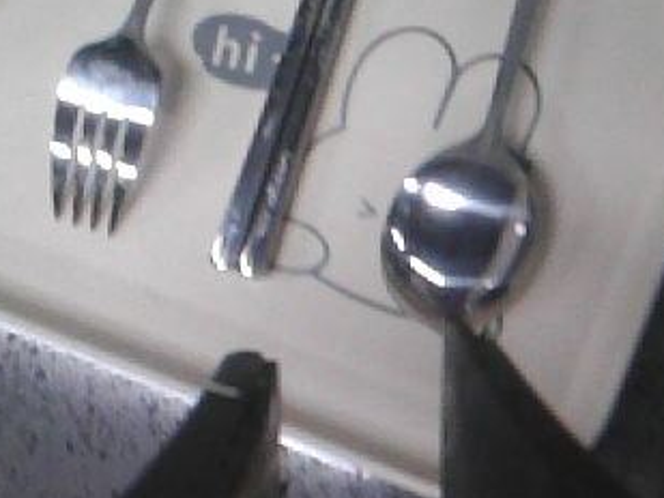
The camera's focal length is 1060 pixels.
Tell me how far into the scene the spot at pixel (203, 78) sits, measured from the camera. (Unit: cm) 26.7 centimeters
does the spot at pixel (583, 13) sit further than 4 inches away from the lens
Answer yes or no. yes
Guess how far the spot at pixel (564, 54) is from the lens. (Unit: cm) 25.8 centimeters
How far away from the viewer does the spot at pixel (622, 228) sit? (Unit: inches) 10.1 inches
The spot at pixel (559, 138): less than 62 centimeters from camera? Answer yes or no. yes
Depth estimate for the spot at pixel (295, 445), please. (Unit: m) 0.265 meters
